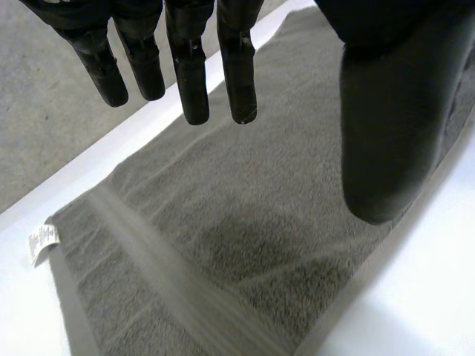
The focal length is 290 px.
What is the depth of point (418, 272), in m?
0.160
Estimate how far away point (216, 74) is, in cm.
62.7
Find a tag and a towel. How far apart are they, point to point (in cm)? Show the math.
Tag: pixel (44, 242), depth ≈ 35.6 cm
Towel: pixel (223, 245), depth ≈ 22.8 cm
Offset in the image plane ≈ 22.9 cm
Depth offset = 35.6 − 22.8 = 12.8 cm
Total distance = √(offset in the image plane² + depth offset²) = √(22.9² + 12.8²) = 26.2 cm
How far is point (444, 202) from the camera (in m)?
0.182
